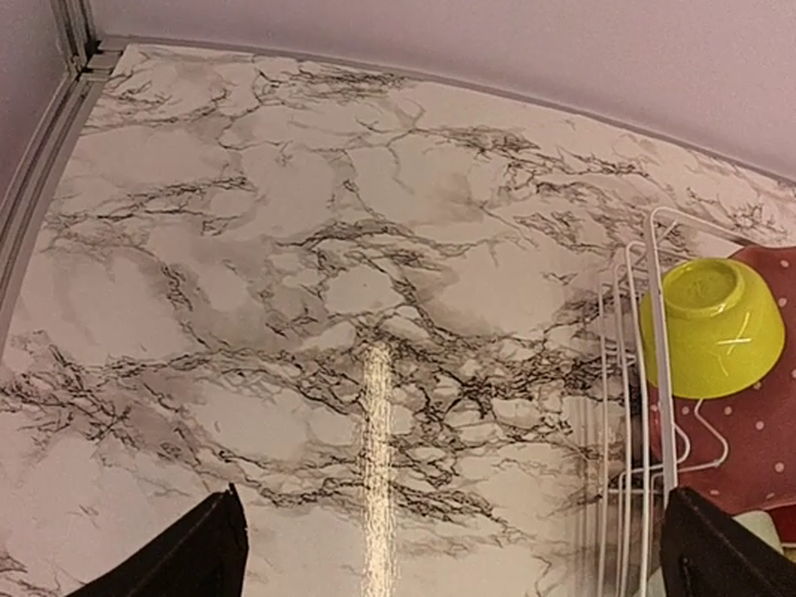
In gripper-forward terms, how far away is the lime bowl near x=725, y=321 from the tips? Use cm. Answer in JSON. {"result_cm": 17.6}
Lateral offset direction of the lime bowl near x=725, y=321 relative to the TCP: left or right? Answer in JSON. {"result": "right"}
